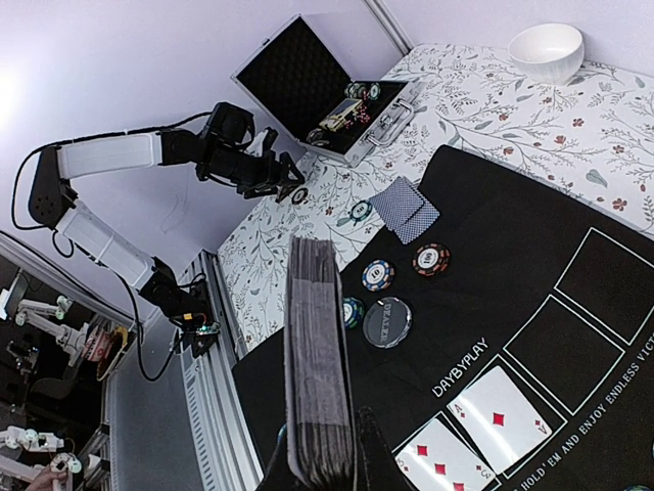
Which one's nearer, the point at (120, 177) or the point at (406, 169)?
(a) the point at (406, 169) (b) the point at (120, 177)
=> (a) the point at (406, 169)
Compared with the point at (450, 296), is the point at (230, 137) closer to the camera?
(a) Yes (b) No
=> (b) No
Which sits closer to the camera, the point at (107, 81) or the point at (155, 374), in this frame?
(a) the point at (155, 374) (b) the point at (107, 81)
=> (b) the point at (107, 81)
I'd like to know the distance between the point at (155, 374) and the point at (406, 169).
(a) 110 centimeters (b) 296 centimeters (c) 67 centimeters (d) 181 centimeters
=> (c) 67 centimeters
